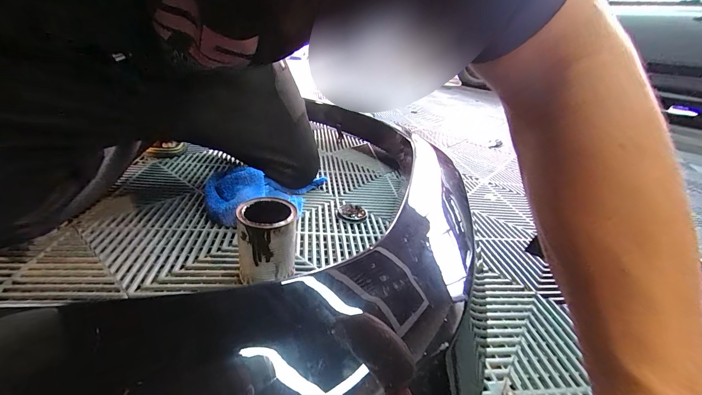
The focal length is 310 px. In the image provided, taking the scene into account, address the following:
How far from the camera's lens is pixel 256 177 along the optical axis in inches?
21.47

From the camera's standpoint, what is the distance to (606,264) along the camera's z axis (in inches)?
6.76

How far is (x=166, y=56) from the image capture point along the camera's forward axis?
461mm

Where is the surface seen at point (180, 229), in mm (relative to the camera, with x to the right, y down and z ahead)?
(-280, 52, 509)

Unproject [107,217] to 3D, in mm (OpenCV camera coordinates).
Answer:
(-402, 33, 510)

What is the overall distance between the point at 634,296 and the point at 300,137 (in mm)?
517

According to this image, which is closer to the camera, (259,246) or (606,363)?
(606,363)

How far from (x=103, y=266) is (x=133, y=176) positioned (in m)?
0.294

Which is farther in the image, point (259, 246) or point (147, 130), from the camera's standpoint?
point (147, 130)

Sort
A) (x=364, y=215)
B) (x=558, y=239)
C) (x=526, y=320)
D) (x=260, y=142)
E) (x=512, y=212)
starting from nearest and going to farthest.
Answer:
1. (x=558, y=239)
2. (x=526, y=320)
3. (x=260, y=142)
4. (x=364, y=215)
5. (x=512, y=212)

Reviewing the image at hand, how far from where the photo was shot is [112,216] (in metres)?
0.515

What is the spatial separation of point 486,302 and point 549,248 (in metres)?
0.264

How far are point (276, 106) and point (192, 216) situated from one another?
0.246m

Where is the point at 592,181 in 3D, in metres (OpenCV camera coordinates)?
(0.134, -0.009, 0.171)

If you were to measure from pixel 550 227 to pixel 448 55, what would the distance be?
162 mm

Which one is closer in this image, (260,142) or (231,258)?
(231,258)

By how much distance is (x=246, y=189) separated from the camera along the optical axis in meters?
0.538

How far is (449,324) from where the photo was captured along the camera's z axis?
46.2 centimetres

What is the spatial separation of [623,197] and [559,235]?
0.039m

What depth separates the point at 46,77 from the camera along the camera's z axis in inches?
16.07

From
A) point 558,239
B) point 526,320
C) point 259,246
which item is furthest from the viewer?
point 526,320

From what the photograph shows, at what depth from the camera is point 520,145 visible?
21.7cm

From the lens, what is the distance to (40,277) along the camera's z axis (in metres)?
0.391
